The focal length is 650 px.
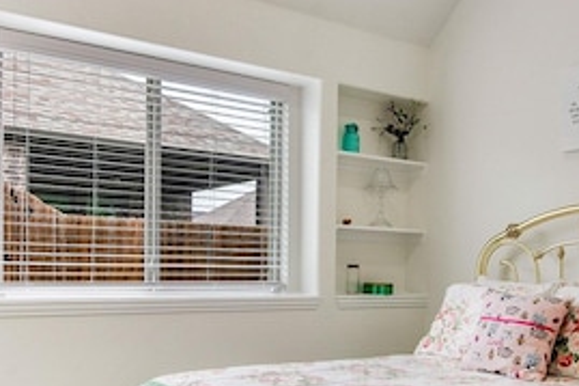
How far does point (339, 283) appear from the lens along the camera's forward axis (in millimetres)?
3953

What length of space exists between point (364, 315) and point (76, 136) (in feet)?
6.06

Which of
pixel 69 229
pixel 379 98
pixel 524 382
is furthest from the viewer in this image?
pixel 379 98

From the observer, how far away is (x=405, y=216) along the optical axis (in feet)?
13.8

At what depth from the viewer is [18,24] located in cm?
311

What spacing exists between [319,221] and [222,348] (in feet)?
2.99

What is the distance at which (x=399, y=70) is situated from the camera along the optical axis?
13.3ft

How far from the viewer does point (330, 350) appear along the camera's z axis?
365cm

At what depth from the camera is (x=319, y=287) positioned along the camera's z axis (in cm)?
366

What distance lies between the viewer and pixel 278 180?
3.92m

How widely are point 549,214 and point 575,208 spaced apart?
0.48 ft

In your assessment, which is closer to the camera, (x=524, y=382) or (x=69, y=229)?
(x=524, y=382)

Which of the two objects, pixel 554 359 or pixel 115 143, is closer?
pixel 554 359

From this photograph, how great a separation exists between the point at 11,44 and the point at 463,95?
240 cm

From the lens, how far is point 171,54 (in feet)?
11.3

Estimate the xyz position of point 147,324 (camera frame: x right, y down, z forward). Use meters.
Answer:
(-0.67, 0.64, 3.15)

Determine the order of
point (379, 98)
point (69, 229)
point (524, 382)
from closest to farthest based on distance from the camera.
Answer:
point (524, 382)
point (69, 229)
point (379, 98)

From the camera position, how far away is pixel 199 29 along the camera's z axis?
11.2 feet

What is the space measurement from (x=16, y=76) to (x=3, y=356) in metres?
1.28

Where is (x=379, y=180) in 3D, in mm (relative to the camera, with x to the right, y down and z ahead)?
(594, -72, 4160)

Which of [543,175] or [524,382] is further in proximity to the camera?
[543,175]

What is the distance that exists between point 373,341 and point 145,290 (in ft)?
4.47

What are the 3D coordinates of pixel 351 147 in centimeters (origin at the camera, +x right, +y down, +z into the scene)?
(39, -26, 392)
